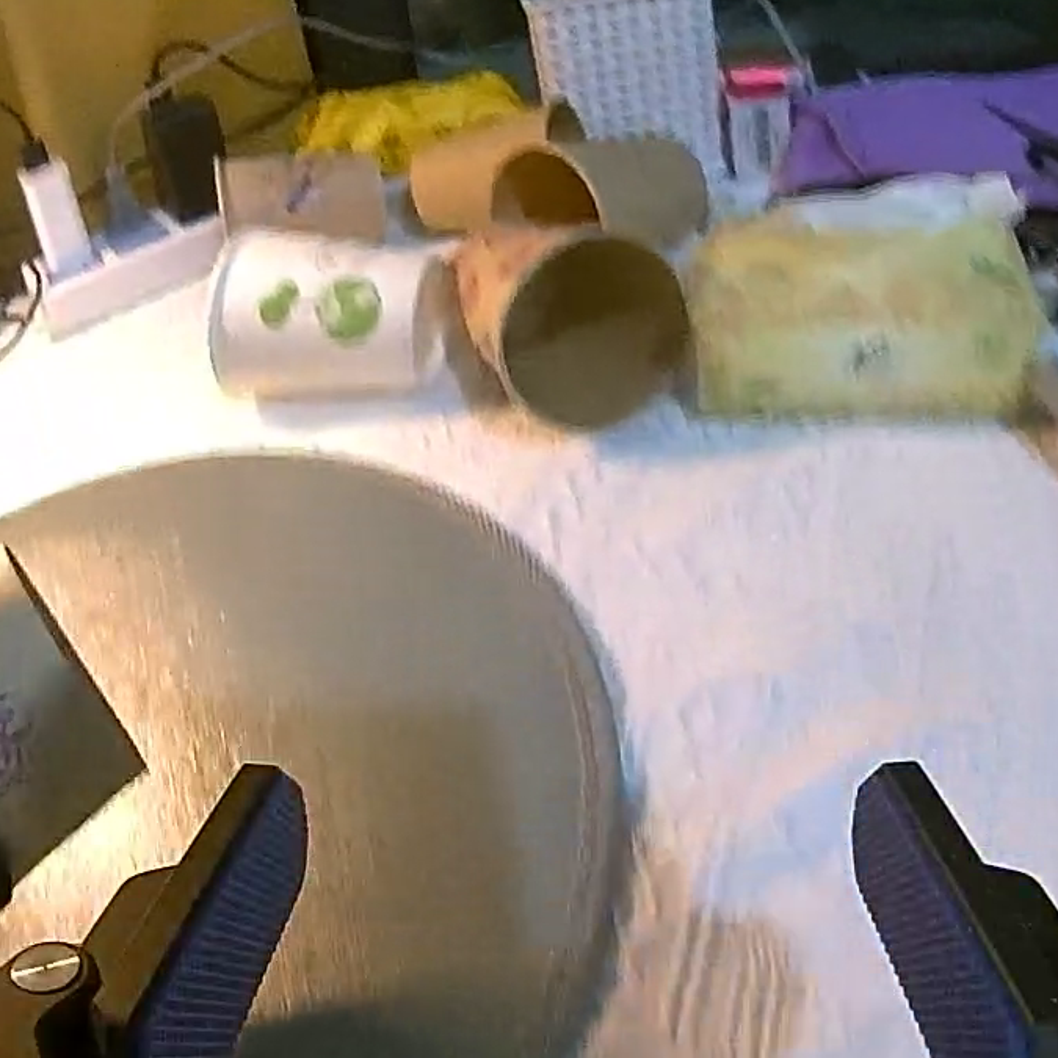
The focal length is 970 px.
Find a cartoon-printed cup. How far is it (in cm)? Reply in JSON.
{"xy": [309, 317], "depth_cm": 33.9}
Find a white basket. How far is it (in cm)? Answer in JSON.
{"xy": [632, 63], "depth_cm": 46.4}
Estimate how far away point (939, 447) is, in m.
0.306
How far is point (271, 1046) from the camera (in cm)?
17.6
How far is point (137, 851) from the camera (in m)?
0.216
